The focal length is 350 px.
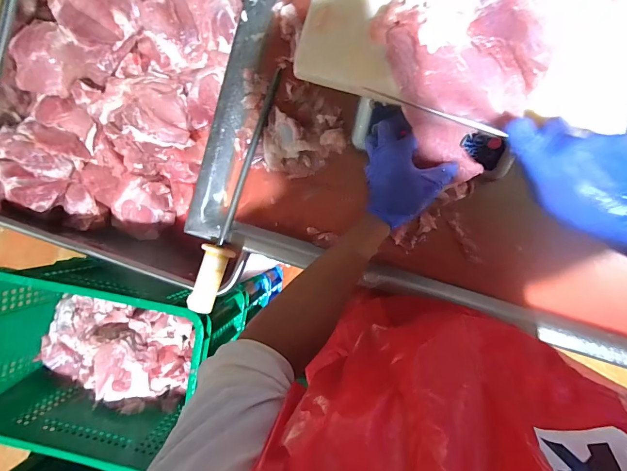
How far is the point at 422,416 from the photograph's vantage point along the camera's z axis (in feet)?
0.721

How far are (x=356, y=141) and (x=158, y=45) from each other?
1.821ft

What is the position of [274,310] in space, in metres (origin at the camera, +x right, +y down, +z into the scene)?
(-0.041, 0.078, 0.368)

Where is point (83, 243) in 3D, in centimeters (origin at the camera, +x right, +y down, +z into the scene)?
(-52.5, 1.9, 80.1)

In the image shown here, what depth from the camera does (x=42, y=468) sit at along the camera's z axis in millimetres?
825

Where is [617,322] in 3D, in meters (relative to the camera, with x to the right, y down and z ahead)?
(0.445, 0.127, 0.513)

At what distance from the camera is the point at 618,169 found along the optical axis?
0.290 metres

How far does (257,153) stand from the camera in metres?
0.562

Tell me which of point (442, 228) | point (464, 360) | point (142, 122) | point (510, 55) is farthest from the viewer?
point (142, 122)

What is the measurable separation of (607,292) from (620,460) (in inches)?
16.90

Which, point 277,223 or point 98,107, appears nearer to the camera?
point 277,223

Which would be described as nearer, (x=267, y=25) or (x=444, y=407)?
(x=444, y=407)

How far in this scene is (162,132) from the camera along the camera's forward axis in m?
0.808

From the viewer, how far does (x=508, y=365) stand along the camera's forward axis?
0.269 meters

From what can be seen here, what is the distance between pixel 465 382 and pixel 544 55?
1.035 feet

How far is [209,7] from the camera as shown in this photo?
0.771 metres

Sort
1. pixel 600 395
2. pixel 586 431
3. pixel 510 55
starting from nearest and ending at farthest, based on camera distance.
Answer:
pixel 586 431 < pixel 600 395 < pixel 510 55

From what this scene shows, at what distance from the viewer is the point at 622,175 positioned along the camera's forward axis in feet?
0.946

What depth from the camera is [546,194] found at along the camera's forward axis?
0.318 metres

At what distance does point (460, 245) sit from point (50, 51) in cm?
94.7

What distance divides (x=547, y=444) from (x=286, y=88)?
1.755 feet

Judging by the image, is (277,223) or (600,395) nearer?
(600,395)

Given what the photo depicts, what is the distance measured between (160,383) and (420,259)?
731mm
